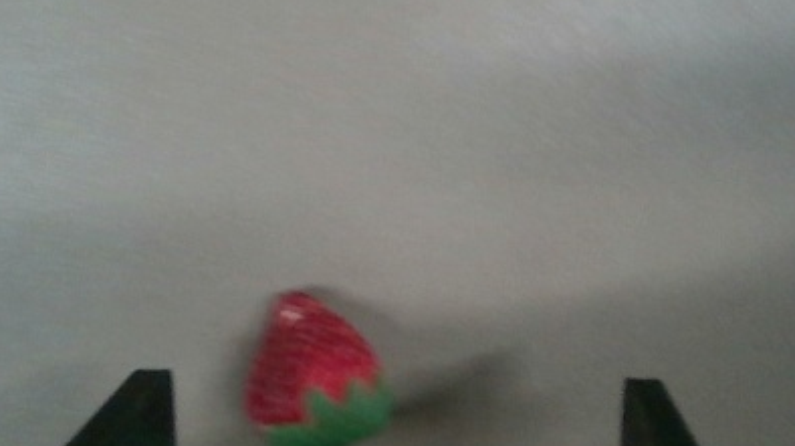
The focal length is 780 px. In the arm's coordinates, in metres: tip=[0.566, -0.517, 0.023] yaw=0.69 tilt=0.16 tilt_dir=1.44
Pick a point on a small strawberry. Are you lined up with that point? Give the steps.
Small strawberry: pixel (317, 400)
Going straight down, the gripper lands at: (396, 405)
Gap right in the picture ≈ -0.017 m
Gap up in the picture ≈ 0.005 m
Picture right, in the arm's axes = (cos(yaw), sin(yaw)) = (cos(0.69), sin(0.69)) = (0.771, 0.637)
Picture up, in the arm's axes = (-sin(yaw), cos(yaw)) = (-0.637, 0.771)
Move = gap right · picture right + gap up · picture up = -0.017 · (0.771, 0.637) + 0.005 · (-0.637, 0.771) = (-0.016, -0.007) m
New position = tip + move = (0.566, -0.517) + (-0.016, -0.007) = (0.550, -0.524) m
Length of the move = √((-0.016)² + (-0.007)²) = 0.017 m
Lined up (within 0.02 m)? 0.017 < 0.02, so yes
